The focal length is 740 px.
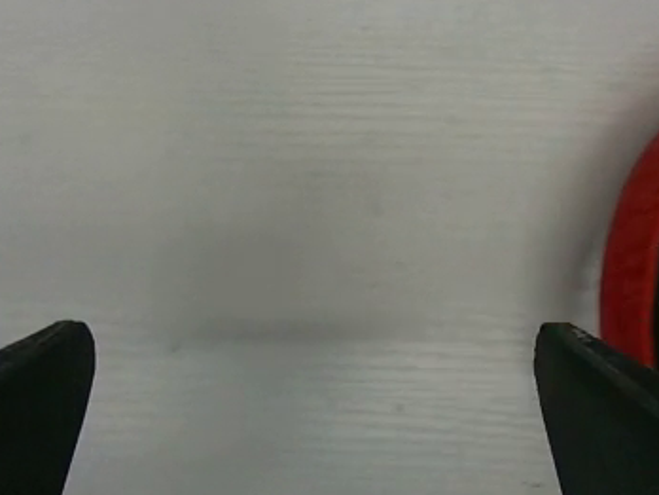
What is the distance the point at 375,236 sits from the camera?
23.7cm

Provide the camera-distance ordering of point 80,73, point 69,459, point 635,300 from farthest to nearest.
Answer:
1. point 80,73
2. point 635,300
3. point 69,459

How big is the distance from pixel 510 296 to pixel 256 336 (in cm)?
8.4

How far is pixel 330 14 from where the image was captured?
9.07 inches

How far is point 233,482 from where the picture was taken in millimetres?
242

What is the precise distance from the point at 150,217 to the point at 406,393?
0.100m

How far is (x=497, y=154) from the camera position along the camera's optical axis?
237mm

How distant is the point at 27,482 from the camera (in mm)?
121

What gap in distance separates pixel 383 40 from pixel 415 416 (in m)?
0.121

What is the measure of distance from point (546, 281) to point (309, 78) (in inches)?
3.97

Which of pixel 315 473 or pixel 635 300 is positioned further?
pixel 315 473

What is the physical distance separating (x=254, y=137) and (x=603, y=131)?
0.369 ft

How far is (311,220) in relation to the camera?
23.6cm

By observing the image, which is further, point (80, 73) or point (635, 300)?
point (80, 73)

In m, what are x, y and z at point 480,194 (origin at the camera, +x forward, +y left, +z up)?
(0.238, -0.049, 0.017)

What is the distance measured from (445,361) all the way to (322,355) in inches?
1.60

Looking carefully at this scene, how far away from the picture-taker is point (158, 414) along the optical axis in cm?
23.8

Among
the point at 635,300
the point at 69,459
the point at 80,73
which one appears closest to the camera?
the point at 69,459

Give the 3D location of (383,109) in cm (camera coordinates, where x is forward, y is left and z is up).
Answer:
(23.4, -1.7, 4.4)

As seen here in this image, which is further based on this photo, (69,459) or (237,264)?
(237,264)

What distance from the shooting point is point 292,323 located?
23.8 cm

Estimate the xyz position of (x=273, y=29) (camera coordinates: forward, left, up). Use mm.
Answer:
(230, 17, 67)

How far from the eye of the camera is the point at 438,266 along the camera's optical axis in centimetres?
23.9
